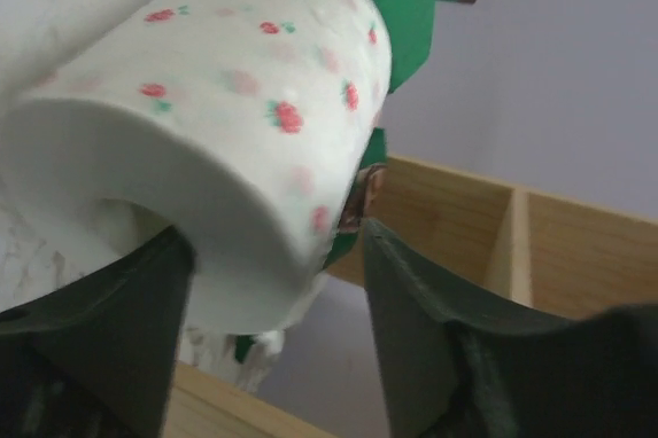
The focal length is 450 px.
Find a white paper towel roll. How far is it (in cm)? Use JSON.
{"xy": [217, 117], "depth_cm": 11.3}
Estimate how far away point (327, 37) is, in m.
0.152
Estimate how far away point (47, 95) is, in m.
0.109
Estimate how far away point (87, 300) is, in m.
0.080
